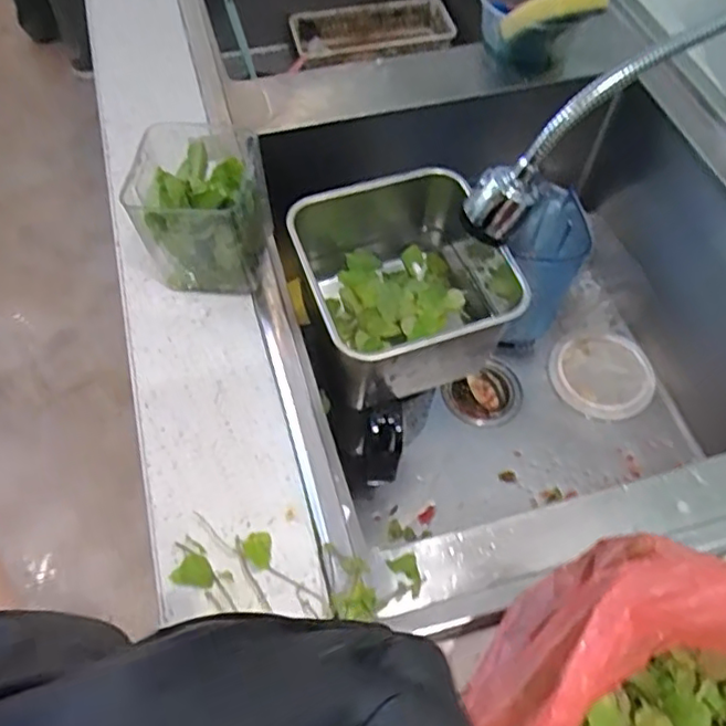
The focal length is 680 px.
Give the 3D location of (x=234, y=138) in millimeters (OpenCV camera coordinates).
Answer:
(-118, -207, 617)

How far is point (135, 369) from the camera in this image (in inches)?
23.29

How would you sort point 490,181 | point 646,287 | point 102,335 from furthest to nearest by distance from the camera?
point 102,335, point 646,287, point 490,181

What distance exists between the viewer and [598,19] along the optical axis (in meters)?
0.777

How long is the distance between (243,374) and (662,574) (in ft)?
1.259

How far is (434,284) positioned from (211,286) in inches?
8.68

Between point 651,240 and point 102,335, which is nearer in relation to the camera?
point 651,240

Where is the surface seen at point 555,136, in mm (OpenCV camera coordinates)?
(146, -173, 515)

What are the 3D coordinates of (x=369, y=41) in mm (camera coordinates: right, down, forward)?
(12, -607, 1260)

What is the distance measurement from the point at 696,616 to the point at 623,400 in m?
0.658

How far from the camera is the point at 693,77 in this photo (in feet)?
2.639

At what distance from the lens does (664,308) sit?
3.202 feet

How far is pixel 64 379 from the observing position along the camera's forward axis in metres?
1.540

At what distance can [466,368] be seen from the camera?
65.0 cm

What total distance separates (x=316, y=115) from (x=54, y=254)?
3.727 feet

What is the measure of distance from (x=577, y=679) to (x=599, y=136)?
2.665ft

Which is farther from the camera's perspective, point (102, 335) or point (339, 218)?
point (102, 335)

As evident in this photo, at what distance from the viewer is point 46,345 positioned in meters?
1.583

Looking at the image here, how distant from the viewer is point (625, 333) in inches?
37.94

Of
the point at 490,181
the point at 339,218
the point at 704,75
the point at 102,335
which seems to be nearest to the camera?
the point at 490,181

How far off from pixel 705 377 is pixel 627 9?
1.621 feet

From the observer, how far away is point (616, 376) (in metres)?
0.921
